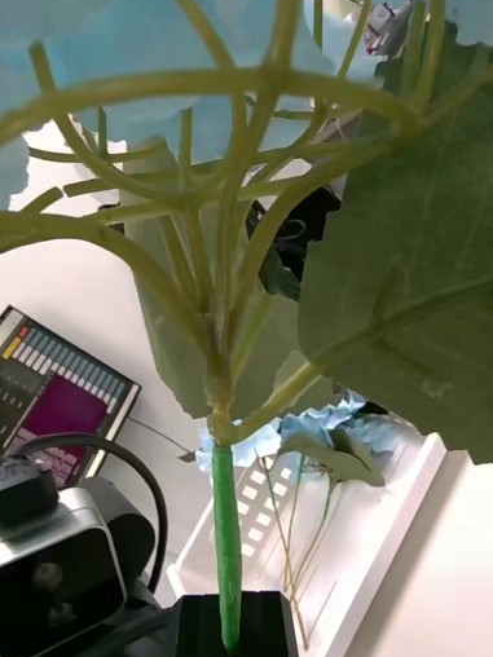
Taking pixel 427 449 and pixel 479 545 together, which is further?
pixel 427 449

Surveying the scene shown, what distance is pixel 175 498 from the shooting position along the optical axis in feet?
6.779

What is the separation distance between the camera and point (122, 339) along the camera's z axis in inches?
83.62

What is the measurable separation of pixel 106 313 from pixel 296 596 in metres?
1.681

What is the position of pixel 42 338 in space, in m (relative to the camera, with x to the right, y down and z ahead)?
(-0.803, 0.039, 1.959)

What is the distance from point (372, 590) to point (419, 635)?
5.9cm

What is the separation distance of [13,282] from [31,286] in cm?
7.0

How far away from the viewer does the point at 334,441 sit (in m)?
0.653

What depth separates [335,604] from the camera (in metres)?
0.555

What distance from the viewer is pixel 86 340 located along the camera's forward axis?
2.068 meters

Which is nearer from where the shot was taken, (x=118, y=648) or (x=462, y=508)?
(x=118, y=648)

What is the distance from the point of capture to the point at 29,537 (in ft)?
0.478

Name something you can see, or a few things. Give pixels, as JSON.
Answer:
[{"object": "big leaf", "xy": [435, 276]}]

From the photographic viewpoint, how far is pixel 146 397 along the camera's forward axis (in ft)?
6.897

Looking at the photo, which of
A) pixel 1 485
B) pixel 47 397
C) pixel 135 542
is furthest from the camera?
pixel 47 397

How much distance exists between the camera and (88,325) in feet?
6.824

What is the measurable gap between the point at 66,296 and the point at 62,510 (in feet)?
6.682

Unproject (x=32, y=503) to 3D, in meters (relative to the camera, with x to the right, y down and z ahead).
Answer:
(-0.066, 0.054, 0.151)
